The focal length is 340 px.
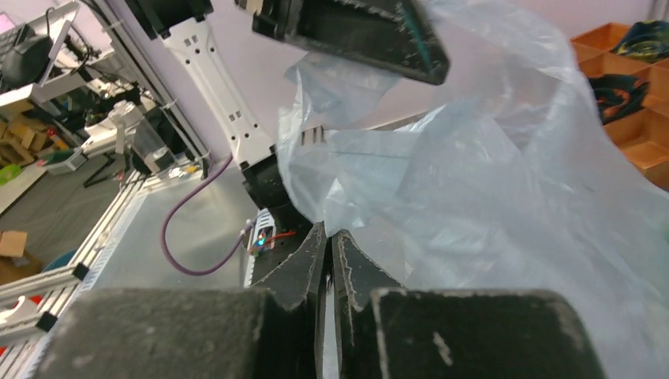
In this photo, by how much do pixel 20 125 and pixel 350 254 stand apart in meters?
5.801

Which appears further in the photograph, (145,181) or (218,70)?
(145,181)

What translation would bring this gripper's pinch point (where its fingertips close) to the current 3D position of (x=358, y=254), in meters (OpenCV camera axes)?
(0.009, 0.003, -0.046)

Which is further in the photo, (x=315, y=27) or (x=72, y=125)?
(x=72, y=125)

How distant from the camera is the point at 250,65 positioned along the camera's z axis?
28.55 inches

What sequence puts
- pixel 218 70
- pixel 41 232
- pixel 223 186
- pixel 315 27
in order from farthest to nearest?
pixel 41 232 → pixel 223 186 → pixel 218 70 → pixel 315 27

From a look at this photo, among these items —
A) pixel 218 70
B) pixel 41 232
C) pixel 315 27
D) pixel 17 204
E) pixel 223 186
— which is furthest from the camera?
pixel 17 204

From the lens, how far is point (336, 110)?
18.6 cm

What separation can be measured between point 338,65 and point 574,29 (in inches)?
30.17

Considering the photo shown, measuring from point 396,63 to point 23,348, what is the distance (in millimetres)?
768

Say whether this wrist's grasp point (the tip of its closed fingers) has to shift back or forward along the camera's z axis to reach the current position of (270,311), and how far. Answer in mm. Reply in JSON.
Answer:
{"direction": "back", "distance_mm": 115}

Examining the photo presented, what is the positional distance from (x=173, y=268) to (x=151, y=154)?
415 mm

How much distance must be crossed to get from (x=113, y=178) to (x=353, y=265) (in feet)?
12.013

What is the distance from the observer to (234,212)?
0.675 m

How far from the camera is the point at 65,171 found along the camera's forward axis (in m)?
3.813

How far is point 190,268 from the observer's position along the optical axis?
0.592 m

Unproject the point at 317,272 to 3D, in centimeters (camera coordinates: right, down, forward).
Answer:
(-0.4, 2.2, 9.0)

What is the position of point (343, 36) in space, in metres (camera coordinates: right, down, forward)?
(0.005, -0.077, 0.170)

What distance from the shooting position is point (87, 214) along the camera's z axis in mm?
2750

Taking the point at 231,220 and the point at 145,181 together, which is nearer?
the point at 231,220

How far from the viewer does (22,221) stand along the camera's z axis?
3111mm

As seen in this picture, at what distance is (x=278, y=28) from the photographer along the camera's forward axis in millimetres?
159

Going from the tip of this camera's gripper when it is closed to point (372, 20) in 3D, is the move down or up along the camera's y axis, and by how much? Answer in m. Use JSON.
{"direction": "up", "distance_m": 0.101}

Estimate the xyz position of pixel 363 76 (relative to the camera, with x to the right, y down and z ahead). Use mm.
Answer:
(16, -60, 180)

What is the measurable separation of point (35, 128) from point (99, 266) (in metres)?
5.017

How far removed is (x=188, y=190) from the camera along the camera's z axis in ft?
2.620

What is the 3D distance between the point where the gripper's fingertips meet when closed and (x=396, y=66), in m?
0.090
